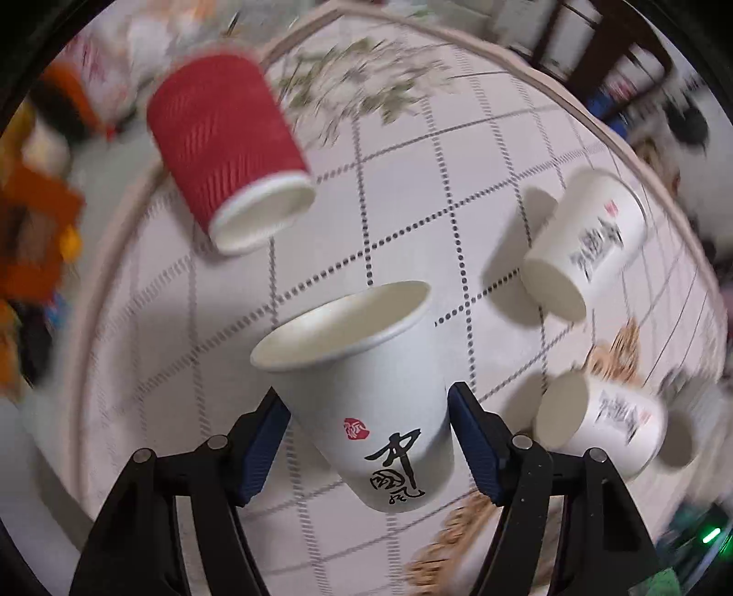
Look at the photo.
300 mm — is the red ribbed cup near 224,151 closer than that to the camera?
yes
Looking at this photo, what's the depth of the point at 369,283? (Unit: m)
I'd estimate 0.18 m.
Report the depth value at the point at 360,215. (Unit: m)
Maybe 0.19 m.
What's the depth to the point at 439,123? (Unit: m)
I'd say 0.20 m.
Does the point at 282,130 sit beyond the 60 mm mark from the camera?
yes
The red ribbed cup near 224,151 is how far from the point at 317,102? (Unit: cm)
It's about 13 cm.
